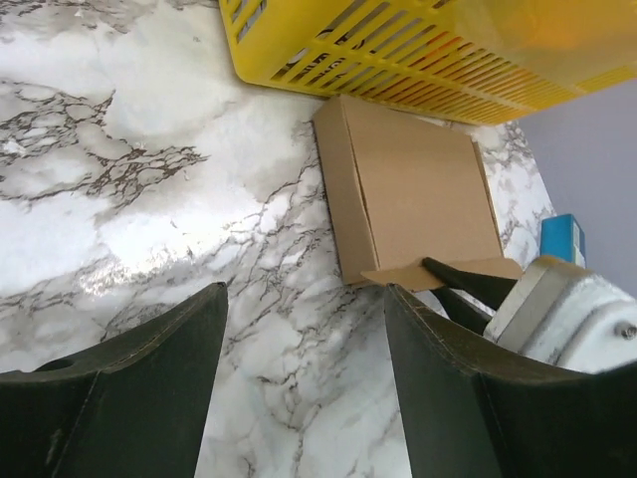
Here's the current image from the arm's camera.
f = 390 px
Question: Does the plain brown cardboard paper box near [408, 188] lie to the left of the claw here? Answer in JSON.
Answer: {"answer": false}

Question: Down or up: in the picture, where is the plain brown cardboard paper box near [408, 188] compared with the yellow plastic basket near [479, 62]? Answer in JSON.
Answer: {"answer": "down"}

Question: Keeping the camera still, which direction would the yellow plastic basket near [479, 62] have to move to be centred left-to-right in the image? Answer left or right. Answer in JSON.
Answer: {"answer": "left"}

